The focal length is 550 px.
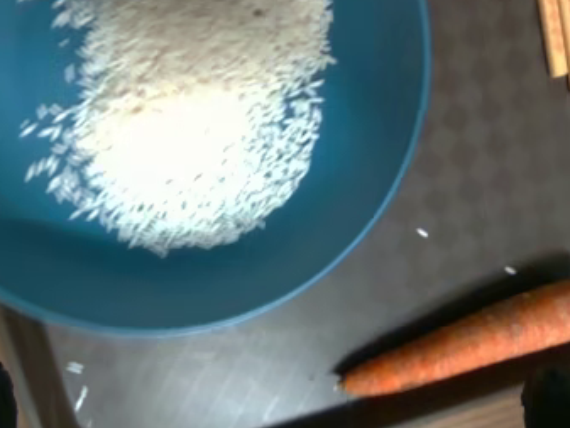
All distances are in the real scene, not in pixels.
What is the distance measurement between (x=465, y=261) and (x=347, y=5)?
0.437ft

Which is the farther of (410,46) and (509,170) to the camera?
(509,170)

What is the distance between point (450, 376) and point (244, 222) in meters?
0.125

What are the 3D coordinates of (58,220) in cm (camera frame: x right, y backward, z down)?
(-9.6, -23.1, 0.3)

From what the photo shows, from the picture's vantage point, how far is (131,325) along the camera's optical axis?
20.1 cm

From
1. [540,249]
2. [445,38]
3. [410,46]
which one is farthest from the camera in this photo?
[540,249]

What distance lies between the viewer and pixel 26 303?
192mm

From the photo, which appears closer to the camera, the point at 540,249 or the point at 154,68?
the point at 154,68

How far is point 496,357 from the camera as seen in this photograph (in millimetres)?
257

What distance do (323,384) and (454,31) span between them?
0.178 metres

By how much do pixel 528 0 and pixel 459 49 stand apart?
0.041 meters

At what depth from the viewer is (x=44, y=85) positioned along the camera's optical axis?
0.226 m

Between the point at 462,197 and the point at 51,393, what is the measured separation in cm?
21.1

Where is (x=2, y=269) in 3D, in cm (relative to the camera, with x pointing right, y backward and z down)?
(-10.3, -19.7, 2.0)

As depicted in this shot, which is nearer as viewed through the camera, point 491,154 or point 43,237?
point 43,237

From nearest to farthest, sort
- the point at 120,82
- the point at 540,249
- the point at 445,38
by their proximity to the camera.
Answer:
the point at 120,82
the point at 445,38
the point at 540,249

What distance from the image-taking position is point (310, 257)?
0.726 ft

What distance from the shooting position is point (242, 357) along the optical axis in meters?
0.259

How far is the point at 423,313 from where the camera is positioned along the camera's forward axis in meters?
0.271

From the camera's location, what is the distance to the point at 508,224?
27.1 cm

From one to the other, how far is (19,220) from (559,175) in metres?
0.249

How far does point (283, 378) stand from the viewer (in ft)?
0.865

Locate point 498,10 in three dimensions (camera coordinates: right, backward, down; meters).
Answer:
(0.099, -0.255, -0.095)
